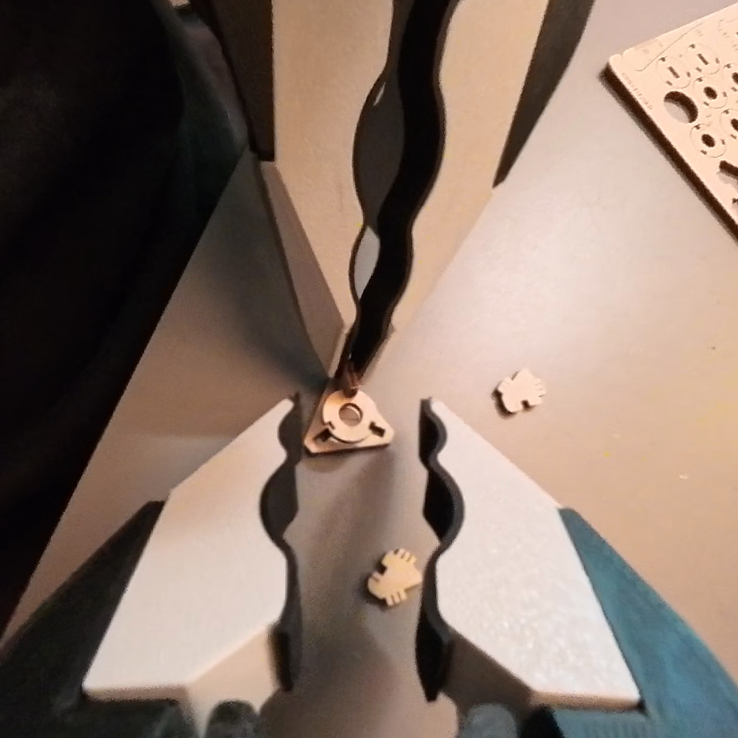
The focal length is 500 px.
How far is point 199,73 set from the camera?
212 millimetres

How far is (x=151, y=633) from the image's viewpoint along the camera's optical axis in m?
0.06

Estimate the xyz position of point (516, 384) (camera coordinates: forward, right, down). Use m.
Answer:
(0.179, 0.052, 0.008)

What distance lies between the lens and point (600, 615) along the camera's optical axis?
0.222 feet

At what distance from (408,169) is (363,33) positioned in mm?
33

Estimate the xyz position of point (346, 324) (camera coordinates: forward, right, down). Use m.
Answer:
(0.142, -0.006, -0.010)

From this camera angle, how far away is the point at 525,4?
0.409 ft

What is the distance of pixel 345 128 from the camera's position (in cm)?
12.0

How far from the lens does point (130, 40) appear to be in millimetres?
179

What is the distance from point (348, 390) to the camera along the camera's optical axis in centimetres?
15.5

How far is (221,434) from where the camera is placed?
15.7cm

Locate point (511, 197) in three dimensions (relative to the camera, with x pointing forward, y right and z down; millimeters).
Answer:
(216, 57, -65)

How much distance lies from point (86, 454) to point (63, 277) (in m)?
0.06

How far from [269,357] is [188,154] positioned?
0.09m

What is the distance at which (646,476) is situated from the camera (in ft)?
0.58
